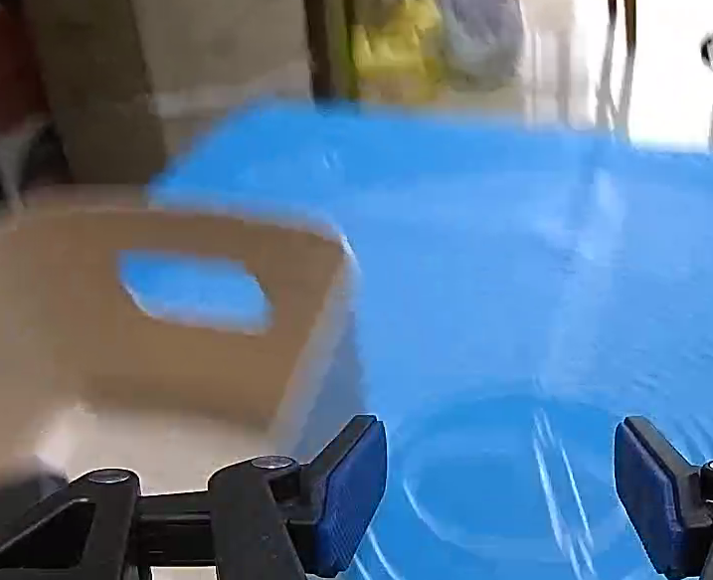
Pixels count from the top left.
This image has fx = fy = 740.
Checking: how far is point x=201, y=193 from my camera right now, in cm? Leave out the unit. 56.9
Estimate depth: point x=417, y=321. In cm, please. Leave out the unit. 41.7
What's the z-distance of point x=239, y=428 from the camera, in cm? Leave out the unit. 36.3
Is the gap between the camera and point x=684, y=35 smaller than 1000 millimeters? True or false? false
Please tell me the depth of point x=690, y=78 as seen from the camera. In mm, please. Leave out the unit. 1712
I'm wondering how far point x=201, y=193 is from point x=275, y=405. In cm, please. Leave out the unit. 26.7
